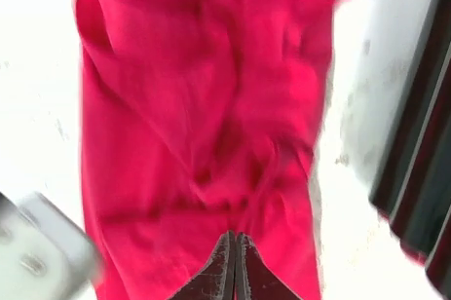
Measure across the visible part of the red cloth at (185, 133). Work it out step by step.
True size ≈ 17.9 cm
Edge pixels: (82, 133), (318, 133)
Size in the image = 318 - 82 = 236 px
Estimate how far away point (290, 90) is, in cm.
25.8
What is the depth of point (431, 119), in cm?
18.9
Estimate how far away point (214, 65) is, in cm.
26.1
